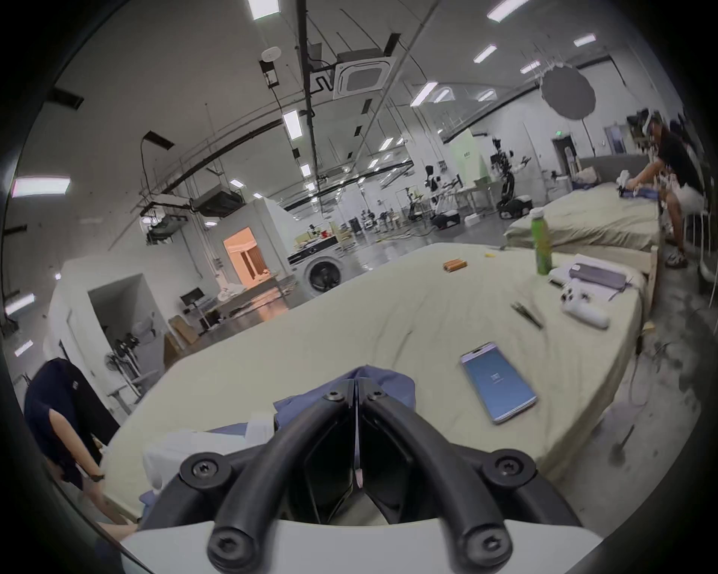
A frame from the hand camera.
Camera distance of pixel 311,201, in m? Digits only. Answer: 8.17
depth from camera for pixel 465,323
(in m) Digits only. Answer: 0.44
How far apart, point to point, are pixel 426,235 and pixel 188,250, in m? Digits only. Answer: 7.18
What distance separates pixel 188,250 from the camera, in m? Digits only. Answer: 5.44
what is distance of pixel 383,191 to the camera
(in m) Digits only. Answer: 8.13
Find how much deeper pixel 279,221 is than pixel 426,235 in this image. (in m) Digits only. Answer: 2.27
What is the depth value of pixel 213,298, in m? Digits only. Answer: 5.83
